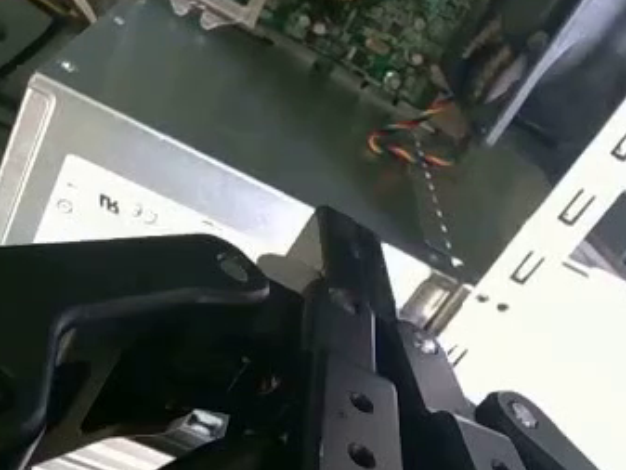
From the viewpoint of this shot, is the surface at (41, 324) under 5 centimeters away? no
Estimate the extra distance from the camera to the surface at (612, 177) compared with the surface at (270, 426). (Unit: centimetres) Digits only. 9.6
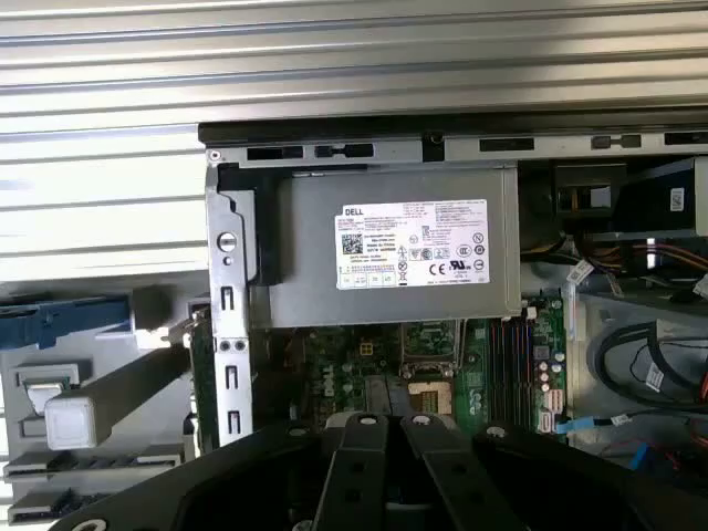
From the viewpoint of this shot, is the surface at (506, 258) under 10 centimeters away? no
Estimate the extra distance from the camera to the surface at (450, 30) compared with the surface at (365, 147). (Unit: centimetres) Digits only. 16.0
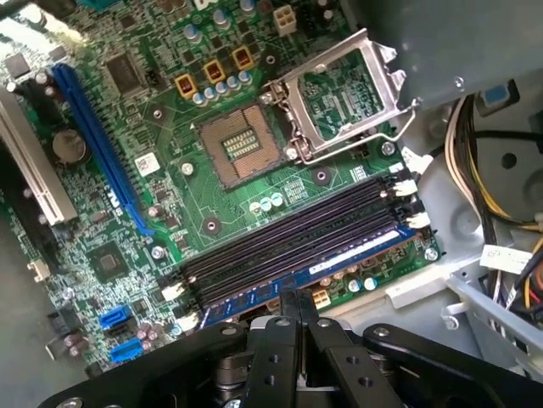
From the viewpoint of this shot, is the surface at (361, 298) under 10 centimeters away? no
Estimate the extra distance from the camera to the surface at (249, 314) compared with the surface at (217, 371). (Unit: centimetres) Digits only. 9.9
